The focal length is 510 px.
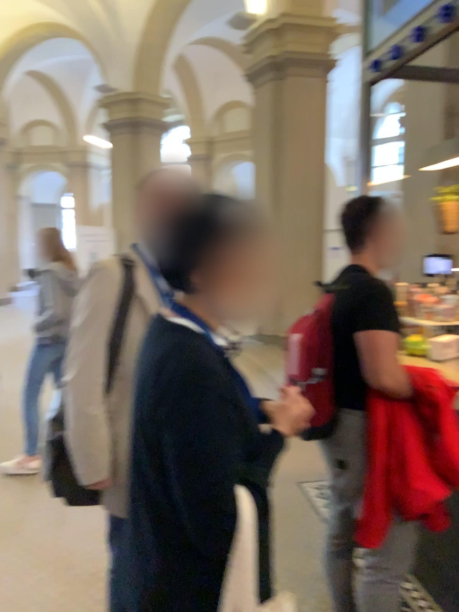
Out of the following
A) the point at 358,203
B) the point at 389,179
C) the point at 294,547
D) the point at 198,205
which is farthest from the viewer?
the point at 389,179

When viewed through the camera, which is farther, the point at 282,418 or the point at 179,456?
the point at 282,418

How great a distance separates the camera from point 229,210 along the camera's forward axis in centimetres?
91

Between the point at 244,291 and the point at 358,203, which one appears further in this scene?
the point at 358,203

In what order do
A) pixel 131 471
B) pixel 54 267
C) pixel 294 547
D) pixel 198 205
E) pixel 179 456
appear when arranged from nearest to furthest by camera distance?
pixel 179 456 < pixel 198 205 < pixel 131 471 < pixel 294 547 < pixel 54 267

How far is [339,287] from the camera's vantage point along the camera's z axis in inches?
69.3

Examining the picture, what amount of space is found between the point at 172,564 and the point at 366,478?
2.94 ft

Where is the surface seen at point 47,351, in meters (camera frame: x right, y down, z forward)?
(-1.24, 0.32, 3.49)

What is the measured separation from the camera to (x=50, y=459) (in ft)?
5.36

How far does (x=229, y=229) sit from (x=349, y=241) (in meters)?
1.04

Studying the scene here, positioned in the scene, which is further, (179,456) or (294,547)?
(294,547)

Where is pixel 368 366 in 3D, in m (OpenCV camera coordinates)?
(0.43, 0.19, 1.60)

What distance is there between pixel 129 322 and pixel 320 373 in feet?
2.09

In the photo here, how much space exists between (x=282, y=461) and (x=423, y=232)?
1937mm

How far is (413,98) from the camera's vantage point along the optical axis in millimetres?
3707

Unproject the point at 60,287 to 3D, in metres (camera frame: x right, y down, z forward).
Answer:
(-1.16, -0.12, 3.49)

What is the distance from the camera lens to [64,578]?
2.34 m

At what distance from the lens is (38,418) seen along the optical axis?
345 centimetres

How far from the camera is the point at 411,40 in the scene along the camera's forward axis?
2332 millimetres

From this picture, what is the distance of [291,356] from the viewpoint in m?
1.86

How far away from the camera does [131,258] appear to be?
1565 mm

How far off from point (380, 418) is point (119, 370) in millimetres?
826

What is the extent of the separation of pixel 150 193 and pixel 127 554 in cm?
99
